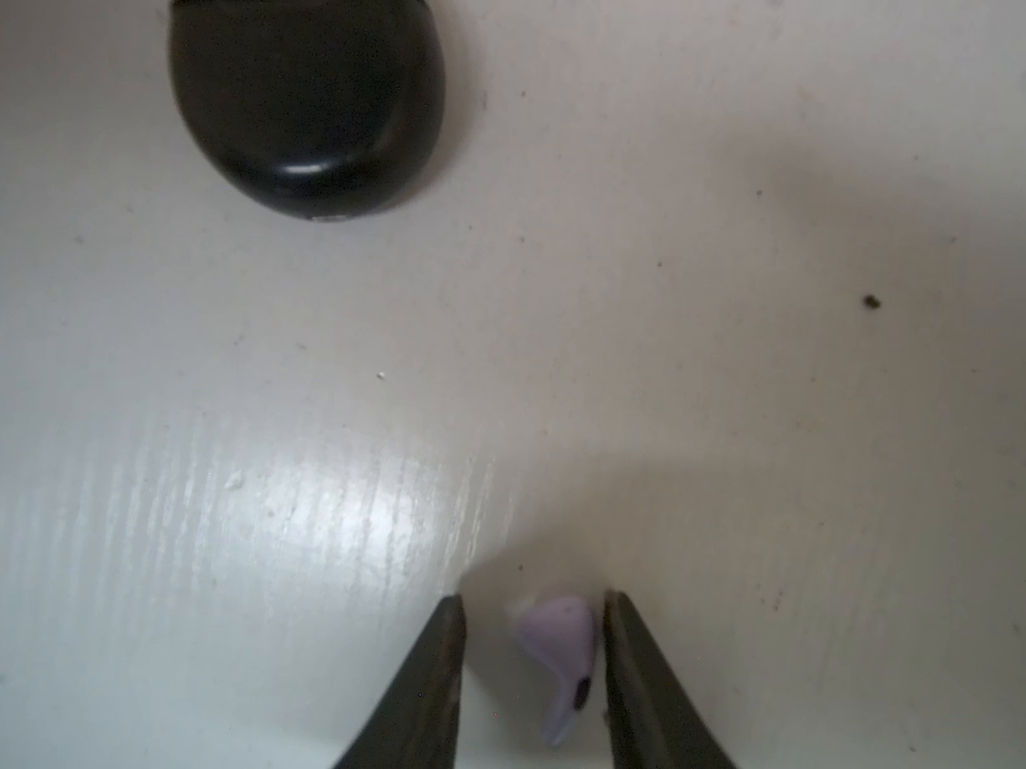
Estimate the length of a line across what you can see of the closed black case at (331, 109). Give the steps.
True size ≈ 4.6 cm
Endpoints: (179, 109), (444, 109)
Size in pixels = 444 − 179 = 265 px
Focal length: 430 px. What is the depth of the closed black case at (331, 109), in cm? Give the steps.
Distance from the camera = focal length × true size ÷ size in pixels = 430 × 4.6 ÷ 265 = 7.5 cm
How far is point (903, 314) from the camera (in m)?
0.095
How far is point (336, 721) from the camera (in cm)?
10.0
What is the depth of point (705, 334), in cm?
9.5
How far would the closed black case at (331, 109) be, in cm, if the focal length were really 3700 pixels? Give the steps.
Distance from the camera = focal length × true size ÷ size in pixels = 3700 × 4.6 ÷ 265 = 64.2 cm
